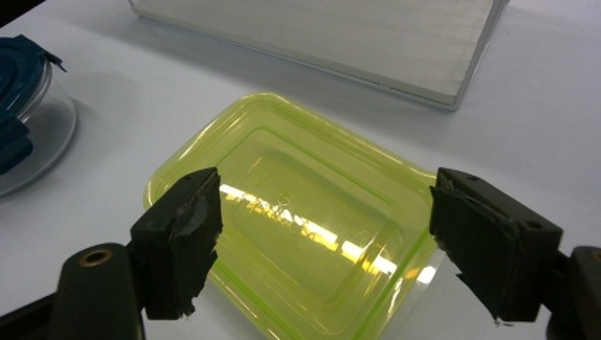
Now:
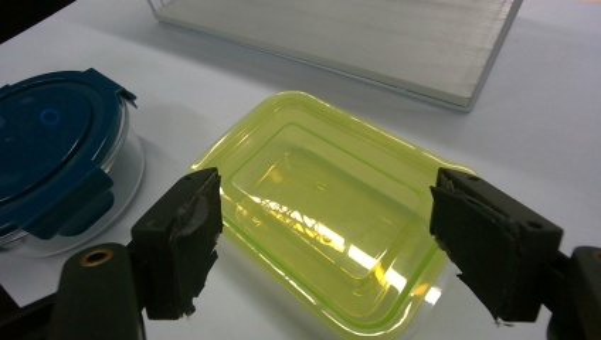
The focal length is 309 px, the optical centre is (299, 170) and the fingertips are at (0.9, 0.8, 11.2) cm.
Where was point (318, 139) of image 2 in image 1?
[290, 144]
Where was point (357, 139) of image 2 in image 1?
[330, 144]
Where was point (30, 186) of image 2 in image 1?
out of view
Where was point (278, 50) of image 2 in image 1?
[258, 45]
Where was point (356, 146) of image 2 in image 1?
[329, 153]
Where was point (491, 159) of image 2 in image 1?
[479, 161]
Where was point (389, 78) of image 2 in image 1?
[371, 75]
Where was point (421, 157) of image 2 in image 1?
[395, 165]
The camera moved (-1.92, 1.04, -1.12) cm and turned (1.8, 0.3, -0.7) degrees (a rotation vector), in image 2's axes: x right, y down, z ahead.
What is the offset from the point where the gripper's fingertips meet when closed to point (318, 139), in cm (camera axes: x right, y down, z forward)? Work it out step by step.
Same point in image 1: (290, 144)
Lens distortion: small
Corrected for the turn = (290, 144) rotated by (-1.8, -0.3, 0.7) degrees = (289, 154)
Parallax in x = 289 - 318 = -29 px
Pixels from centre = 289 - 299 = -10 px
Depth = (focal length * move right - pixels from centre * move ahead) / parallax = (309 * (-1.92) - (-10) * (-1.12)) / (-29) = (-593.28 - 11.2) / (-29) = -604.48 / (-29) = 20.8 cm
Right of the camera = (x - centre x) * depth / focal length = (318 - 299) * 20.8 / 309 = 1.3 cm
Down from the camera = (y - centre y) * depth / focal length = (139 - 170) * 20.8 / 309 = -2.1 cm
Offset = (right, down, depth) - fingertips = (1.3, -2.1, 20.8) - (0.9, 0.8, 11.2) = (0.4, -2.9, 9.6) cm
Between the fingers? no
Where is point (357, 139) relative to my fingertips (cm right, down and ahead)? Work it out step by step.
Same point in image 1: (330, 144)
Lens distortion: small
Corrected for the turn = (330, 144) rotated by (-1.8, -0.3, 0.7) degrees = (329, 154)
Parallax in x = 329 - 357 = -28 px
Pixels from centre = 329 - 299 = 30 px
Depth = (focal length * move right - pixels from centre * move ahead) / parallax = (309 * (-1.92) - 30 * (-1.12)) / (-28) = (-593.28 - (-33.6)) / (-28) = -559.68 / (-28) = 20.0 cm
Right of the camera = (x - centre x) * depth / focal length = (357 - 299) * 20.0 / 309 = 3.8 cm
Down from the camera = (y - centre y) * depth / focal length = (139 - 170) * 20.0 / 309 = -2.0 cm
Offset = (right, down, depth) - fingertips = (3.8, -2.0, 20.0) - (0.9, 0.8, 11.2) = (2.9, -2.8, 8.8) cm
Between the fingers? no
